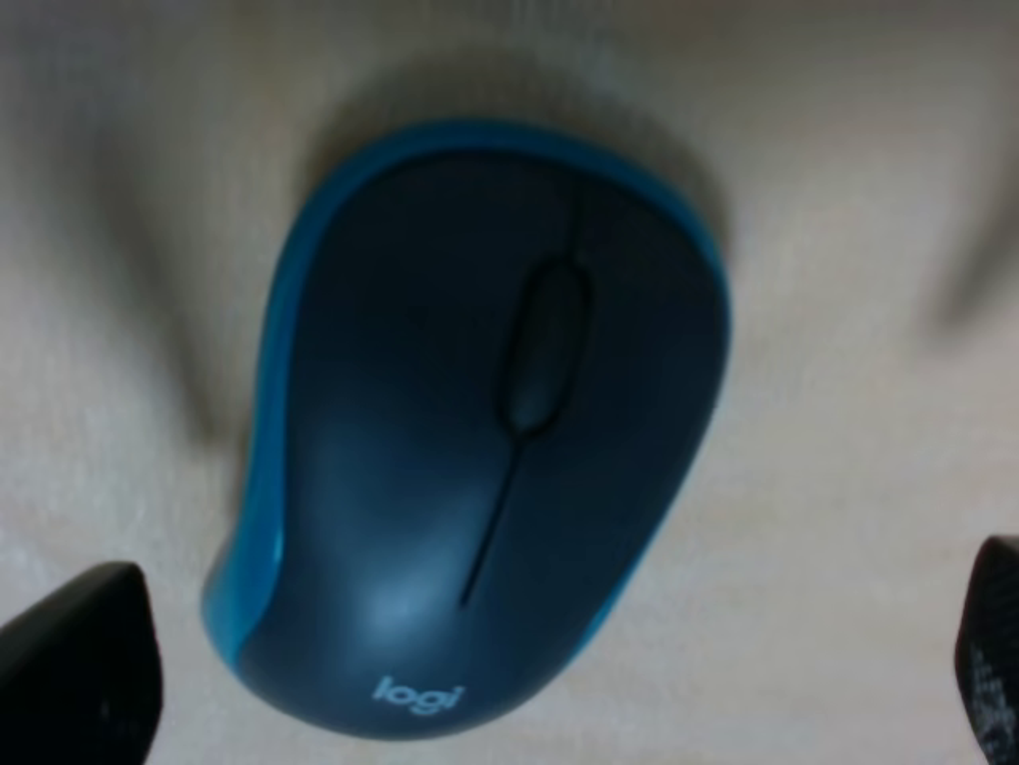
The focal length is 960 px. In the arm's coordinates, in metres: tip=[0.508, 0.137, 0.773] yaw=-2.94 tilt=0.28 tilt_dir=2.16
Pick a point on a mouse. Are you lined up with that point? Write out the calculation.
Mouse: pixel (494, 354)
Going straight down, the gripper lands at: (544, 624)
Gap right in the image ≈ -0.006 m
Gap up in the image ≈ 0.038 m
Image right, in the arm's axes = (cos(yaw), sin(yaw)) = (cos(-2.94), sin(-2.94)) = (-0.980, -0.200)
Image up, in the arm's axes = (-sin(yaw), cos(yaw)) = (0.200, -0.980)
Move = gap right × image right + gap up × image up = -0.006 × (-0.980, -0.200) + 0.038 × (0.200, -0.980) = (0.013, -0.036) m
New position = tip + move = (0.508, 0.137) + (0.013, -0.036) = (0.521, 0.101) m
Distance to move = √(0.013² + (-0.036)²) = 0.038 m
Lined up (within 0.02 m)? 0.038 ≥ 0.02, so no
